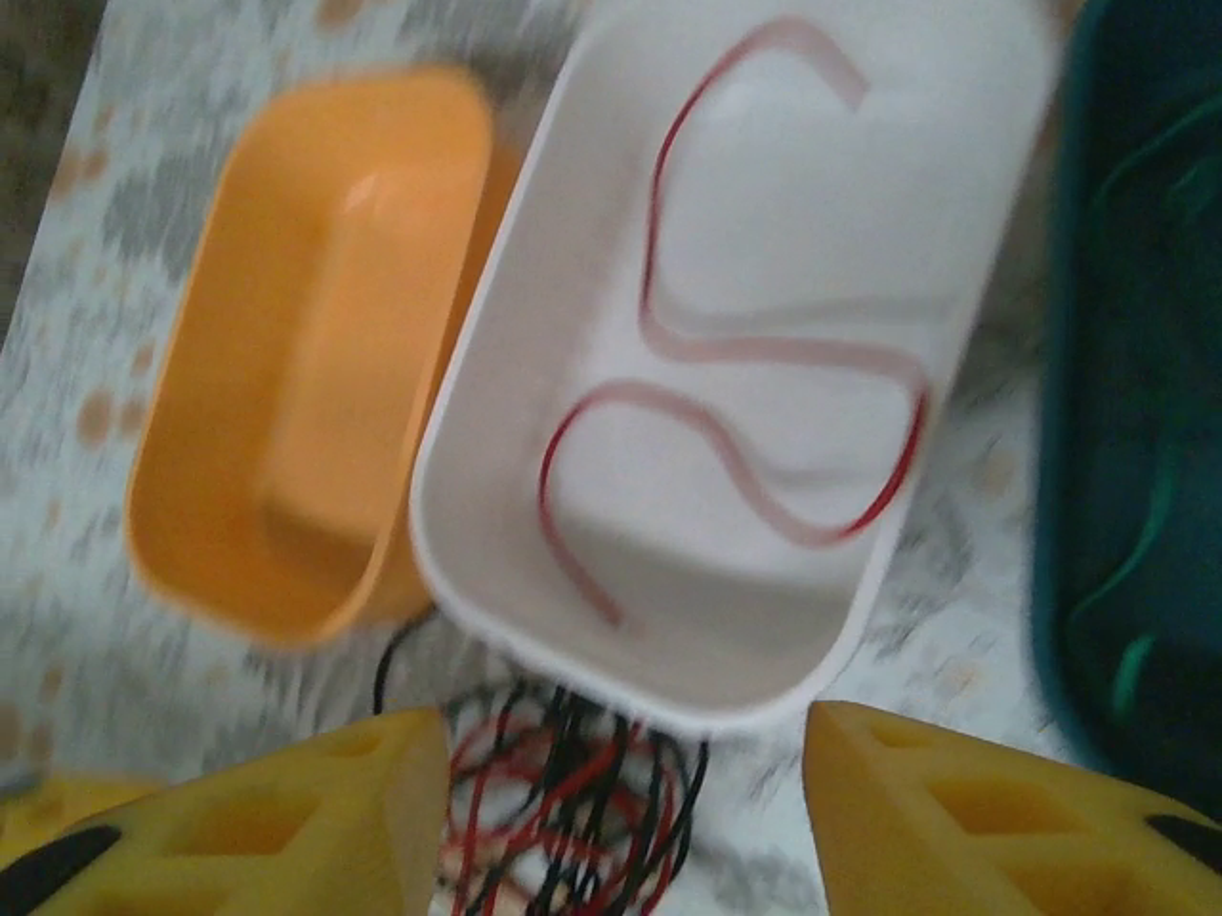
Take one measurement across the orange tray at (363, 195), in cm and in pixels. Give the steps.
Physical size: about 24.4 cm
Edges: (259, 638), (374, 77)
Size in pixels = sqrt((374 - 259)^2 + (638 - 77)^2) = 573 px
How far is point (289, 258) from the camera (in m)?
0.384
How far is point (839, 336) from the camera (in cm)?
27.3
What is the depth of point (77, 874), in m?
0.058
